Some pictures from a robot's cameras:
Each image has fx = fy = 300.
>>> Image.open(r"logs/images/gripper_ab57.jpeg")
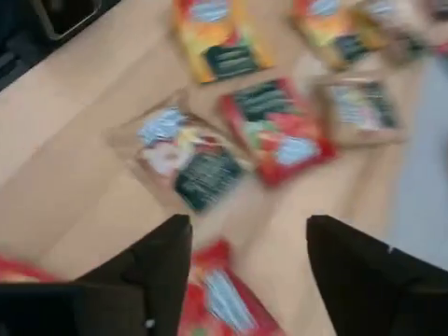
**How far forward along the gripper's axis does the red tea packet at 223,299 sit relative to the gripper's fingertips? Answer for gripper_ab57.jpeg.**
About 3.1 centimetres.

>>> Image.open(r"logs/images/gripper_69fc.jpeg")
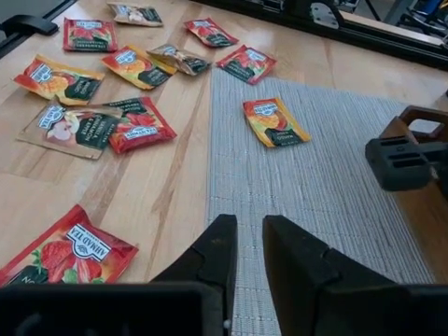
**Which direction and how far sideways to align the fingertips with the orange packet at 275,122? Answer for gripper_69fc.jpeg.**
Right 5.3 centimetres.

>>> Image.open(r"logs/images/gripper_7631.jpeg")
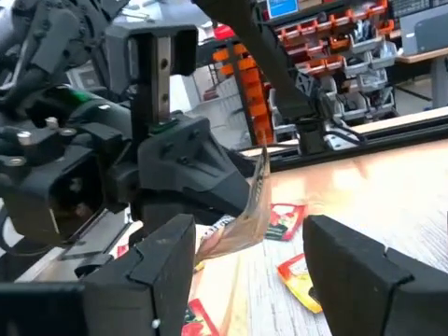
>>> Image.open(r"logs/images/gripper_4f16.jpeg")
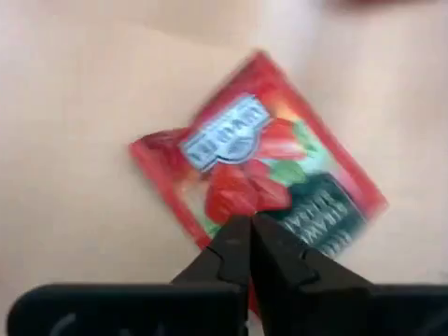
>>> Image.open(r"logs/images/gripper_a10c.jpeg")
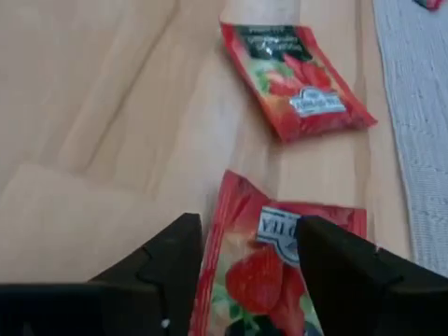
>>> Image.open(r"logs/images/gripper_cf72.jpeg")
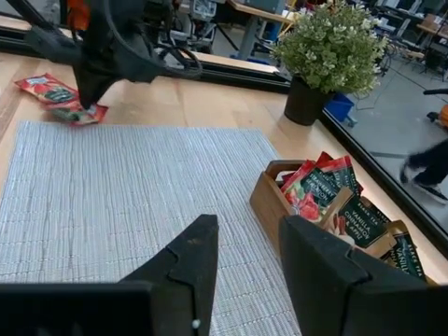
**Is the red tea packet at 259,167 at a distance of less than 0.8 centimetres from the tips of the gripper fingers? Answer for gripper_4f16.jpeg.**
No.

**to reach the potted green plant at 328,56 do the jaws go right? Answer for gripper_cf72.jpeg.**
Yes.

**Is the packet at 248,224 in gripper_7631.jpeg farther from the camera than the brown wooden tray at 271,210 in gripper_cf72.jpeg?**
No.

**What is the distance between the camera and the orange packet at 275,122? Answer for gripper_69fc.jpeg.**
About 35.7 centimetres.

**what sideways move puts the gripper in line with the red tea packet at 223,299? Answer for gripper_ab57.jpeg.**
Left 0.9 centimetres.

